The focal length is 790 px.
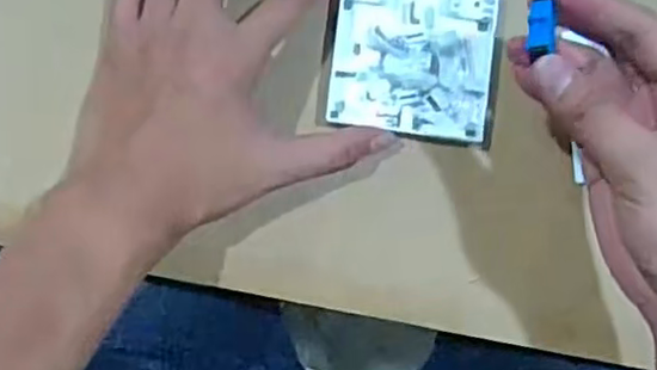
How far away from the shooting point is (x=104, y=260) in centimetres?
35.1

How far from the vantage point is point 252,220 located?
43.2 cm

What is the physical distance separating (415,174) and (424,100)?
41 mm

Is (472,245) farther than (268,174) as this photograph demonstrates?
Yes

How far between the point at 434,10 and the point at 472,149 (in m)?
0.08

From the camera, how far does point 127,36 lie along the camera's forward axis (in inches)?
15.82

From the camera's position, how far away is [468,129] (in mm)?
438

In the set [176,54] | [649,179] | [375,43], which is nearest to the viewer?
[649,179]

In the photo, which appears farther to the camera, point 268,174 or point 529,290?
point 529,290

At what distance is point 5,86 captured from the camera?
1.443ft

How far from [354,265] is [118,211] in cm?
14.0

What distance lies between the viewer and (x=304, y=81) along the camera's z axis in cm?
43.5

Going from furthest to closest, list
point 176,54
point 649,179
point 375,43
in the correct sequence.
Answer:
point 375,43 > point 176,54 > point 649,179

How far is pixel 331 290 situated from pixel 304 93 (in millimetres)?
111

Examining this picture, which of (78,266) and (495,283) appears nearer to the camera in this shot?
(78,266)

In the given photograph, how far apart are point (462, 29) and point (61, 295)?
9.84 inches

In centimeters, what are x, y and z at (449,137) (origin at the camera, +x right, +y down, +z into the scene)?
(6.7, -2.6, 43.6)

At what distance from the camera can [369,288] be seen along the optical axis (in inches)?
17.61

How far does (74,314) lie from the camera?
334mm

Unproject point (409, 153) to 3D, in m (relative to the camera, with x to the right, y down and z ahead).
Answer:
(0.045, -0.017, 0.435)

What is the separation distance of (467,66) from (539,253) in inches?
4.54

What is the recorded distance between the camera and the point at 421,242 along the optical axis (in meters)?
0.44

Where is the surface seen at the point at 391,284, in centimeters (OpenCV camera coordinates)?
(3.6, 5.6, 44.7)
